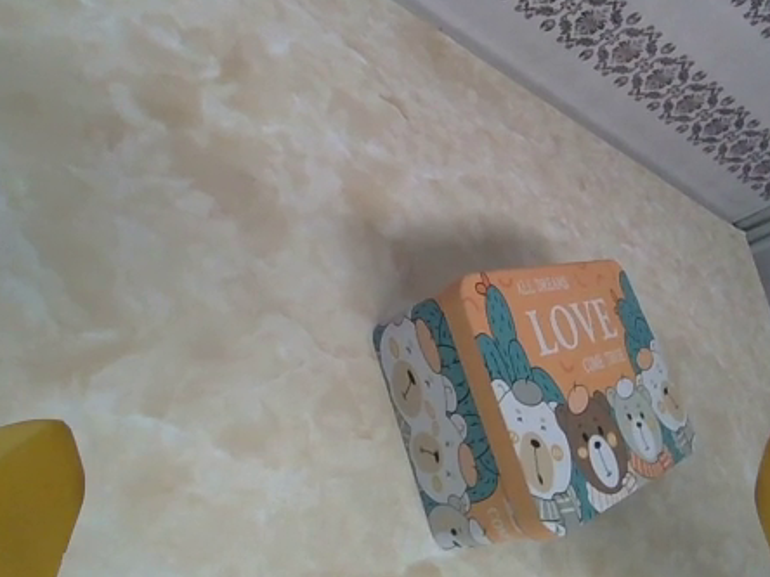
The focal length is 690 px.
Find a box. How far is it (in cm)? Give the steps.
Position in the image: (535, 395)
Endpoints: (497, 270), (575, 525)
Span in pixels = sqrt((575 - 497)**2 + (525 - 270)**2) = 267 px
True span ~ 12.7 cm
Depth = focal length * true span / span in pixels = 690 * 12.7 / 267 = 32.8 cm
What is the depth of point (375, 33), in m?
0.520
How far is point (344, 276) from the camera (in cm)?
38.8
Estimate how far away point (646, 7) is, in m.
0.635
